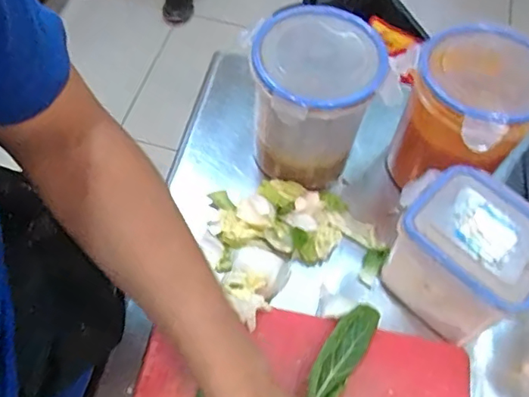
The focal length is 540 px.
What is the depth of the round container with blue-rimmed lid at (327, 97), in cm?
57.3
